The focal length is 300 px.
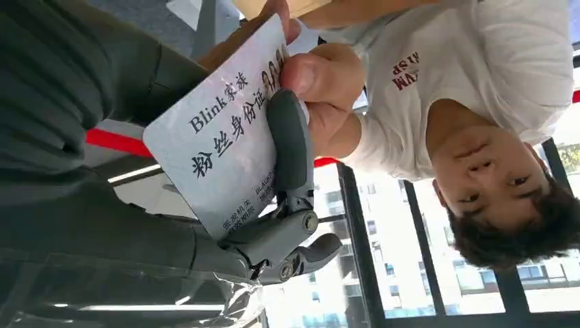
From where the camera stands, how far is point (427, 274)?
8.953ft

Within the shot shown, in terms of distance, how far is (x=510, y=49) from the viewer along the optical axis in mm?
556

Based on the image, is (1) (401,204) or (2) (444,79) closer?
(2) (444,79)

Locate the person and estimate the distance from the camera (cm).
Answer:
(479, 89), 61.5 cm

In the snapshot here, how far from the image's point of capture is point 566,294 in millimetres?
2287

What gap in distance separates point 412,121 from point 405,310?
104.28 inches

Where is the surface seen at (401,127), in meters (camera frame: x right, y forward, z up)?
(0.268, 0.713, 0.094)

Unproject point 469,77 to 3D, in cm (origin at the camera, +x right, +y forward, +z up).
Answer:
(38.3, 62.8, 19.0)

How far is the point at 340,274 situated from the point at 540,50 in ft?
9.378

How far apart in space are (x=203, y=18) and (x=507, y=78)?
4.201 ft

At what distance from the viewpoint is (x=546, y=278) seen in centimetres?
235.0

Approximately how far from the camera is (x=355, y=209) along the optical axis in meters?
3.044

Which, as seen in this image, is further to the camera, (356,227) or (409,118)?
(356,227)

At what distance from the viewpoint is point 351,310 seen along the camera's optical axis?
2967 millimetres

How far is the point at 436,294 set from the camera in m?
2.678

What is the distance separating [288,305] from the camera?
3216 mm

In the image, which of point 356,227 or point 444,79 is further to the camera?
point 356,227

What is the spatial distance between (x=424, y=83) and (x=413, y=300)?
104.73 inches
